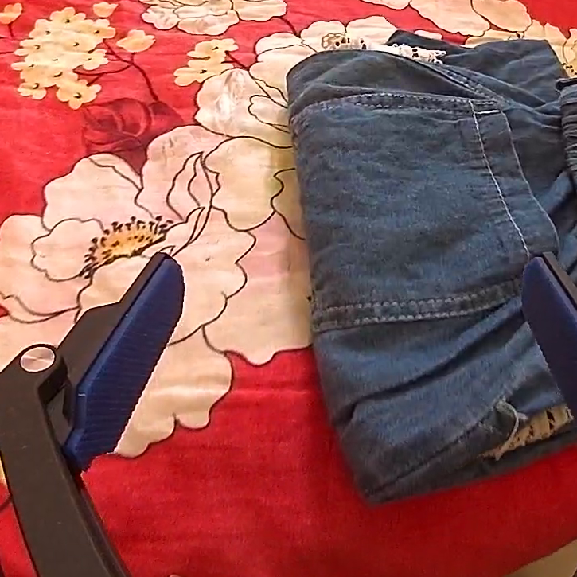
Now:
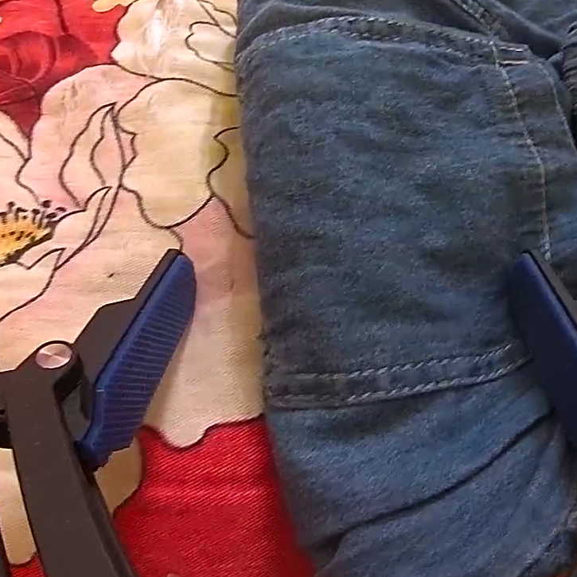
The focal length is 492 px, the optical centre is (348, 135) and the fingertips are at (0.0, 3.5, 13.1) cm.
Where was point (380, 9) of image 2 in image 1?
[389, 86]
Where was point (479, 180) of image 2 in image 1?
[453, 193]
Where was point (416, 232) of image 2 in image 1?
[410, 222]
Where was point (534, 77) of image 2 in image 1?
[498, 128]
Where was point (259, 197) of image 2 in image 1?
[309, 206]
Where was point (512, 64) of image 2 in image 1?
[485, 114]
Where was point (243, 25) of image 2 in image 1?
[293, 98]
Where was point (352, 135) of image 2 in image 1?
[368, 170]
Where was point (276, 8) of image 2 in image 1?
[318, 87]
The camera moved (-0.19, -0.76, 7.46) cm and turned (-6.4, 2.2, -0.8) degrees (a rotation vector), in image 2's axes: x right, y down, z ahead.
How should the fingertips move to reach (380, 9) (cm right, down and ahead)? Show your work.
Same point in image 1: (389, 86)
Lens distortion: too large to triangulate
Depth ≈ 14.8 cm
Right of the camera = (x - centre x) × depth / focal length = (380 - 348) × 14.8 / 492 = 1.0 cm
Down from the camera = (y - centre y) × depth / focal length = (9 - 135) × 14.8 / 492 = -3.8 cm
Offset = (right, down, depth) - fingertips = (1.0, -3.8, 14.8) - (0.0, 3.5, 13.1) = (1.0, -7.3, 1.7) cm
Is that point where the fingertips would close? no
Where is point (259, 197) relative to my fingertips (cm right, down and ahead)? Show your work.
Same point in image 1: (309, 206)
Lens distortion: small
Corrected for the turn = (309, 206) rotated by (6.4, -2.2, 0.8) degrees = (290, 150)
Shift in y = 150 - 197 = -47 px
Pixels from centre = 150 - 135 = 15 px
Depth = (focal length × move down - pixels from centre × move ahead) / shift = (492 × (-0.76) - 15 × 7.46) / (-47) = (-373.92 - 111.9) / (-47) = -485.82 / (-47) = 10.3 cm
Right of the camera = (x - centre x) × depth / focal length = (259 - 348) × 10.3 / 492 = -1.9 cm
Down from the camera = (y - centre y) × depth / focal length = (197 - 135) × 10.3 / 492 = 1.3 cm
Offset = (right, down, depth) - fingertips = (-1.9, 1.3, 10.3) - (0.0, 3.5, 13.1) = (-1.9, -2.2, -2.8) cm
Is that point where the fingertips would close? no
